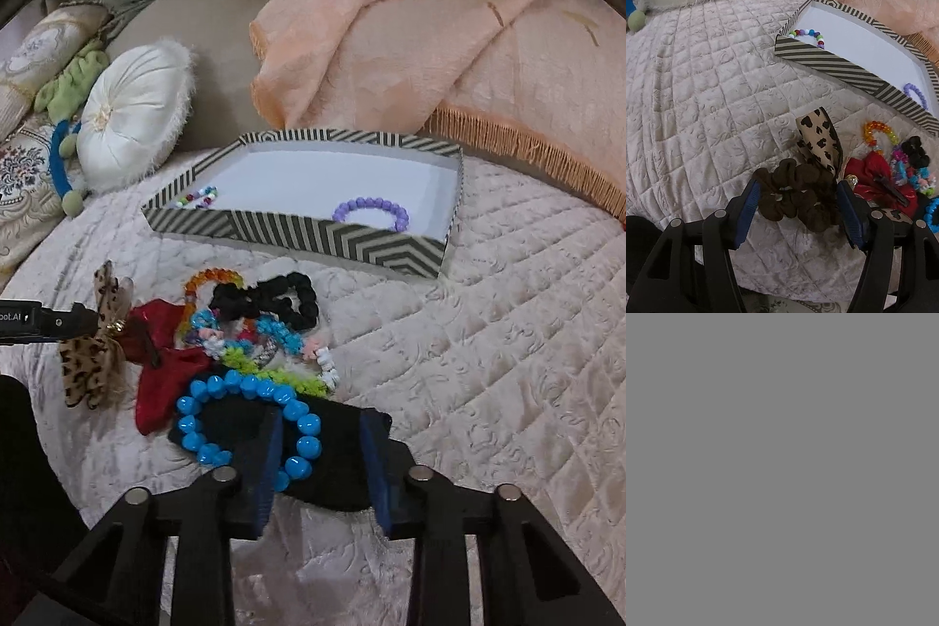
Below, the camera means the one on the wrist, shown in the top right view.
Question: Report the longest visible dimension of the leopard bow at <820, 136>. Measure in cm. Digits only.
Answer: 5.5

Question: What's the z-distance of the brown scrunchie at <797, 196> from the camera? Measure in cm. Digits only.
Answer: 11.2

